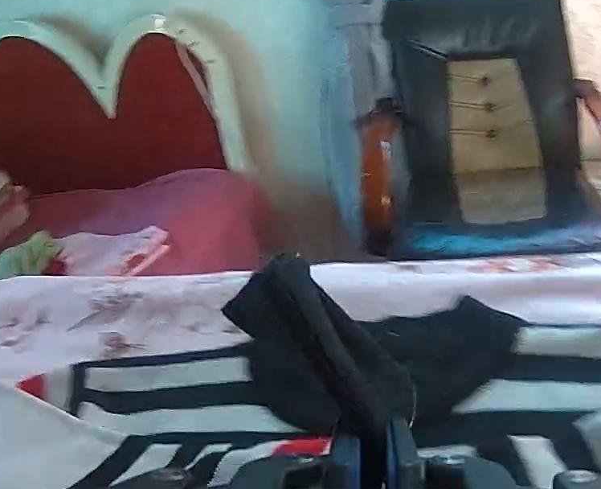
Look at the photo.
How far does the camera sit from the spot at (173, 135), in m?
1.76 meters.
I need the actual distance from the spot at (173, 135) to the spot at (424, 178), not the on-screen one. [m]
0.76 meters.
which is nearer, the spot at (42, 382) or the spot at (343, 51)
The spot at (42, 382).
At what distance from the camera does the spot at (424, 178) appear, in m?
1.51 meters.
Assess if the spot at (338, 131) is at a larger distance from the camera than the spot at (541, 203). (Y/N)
Y.
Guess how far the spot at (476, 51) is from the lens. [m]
1.39 meters.
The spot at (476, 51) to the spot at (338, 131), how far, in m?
0.42 meters.
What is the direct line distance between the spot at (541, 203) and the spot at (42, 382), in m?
1.16 meters.
